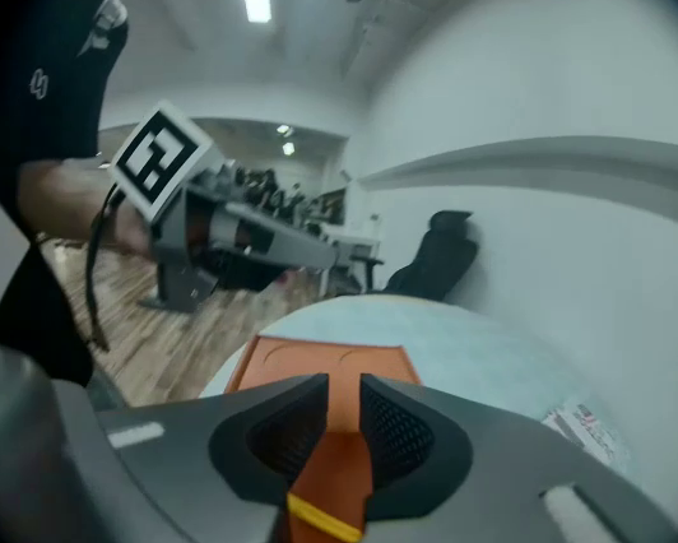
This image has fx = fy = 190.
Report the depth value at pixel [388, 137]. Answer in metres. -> 1.67 metres.
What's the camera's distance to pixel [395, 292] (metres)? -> 0.99 metres.
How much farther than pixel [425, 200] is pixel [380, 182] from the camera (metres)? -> 0.85 metres.
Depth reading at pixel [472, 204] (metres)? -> 0.90 metres.
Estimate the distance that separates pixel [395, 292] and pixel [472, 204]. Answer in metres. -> 0.65 metres.
